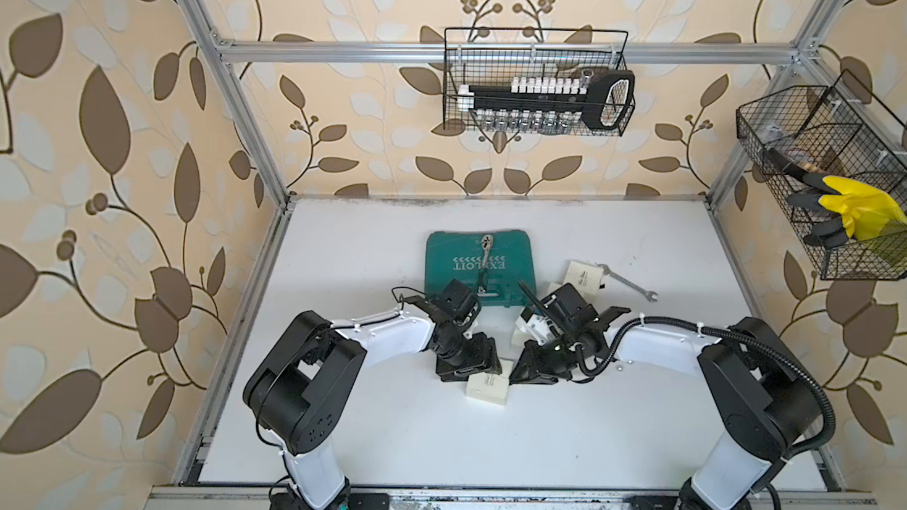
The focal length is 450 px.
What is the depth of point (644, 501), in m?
0.742
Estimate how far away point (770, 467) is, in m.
0.538
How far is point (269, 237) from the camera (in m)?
1.213
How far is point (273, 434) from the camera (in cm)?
51.4
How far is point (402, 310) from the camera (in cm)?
65.4
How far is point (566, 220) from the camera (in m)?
1.228
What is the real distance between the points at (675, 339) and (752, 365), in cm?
8.4
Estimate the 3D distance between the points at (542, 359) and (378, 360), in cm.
33.4
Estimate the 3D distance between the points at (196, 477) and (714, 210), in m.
1.348
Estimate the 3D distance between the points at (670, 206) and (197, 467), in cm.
121.4
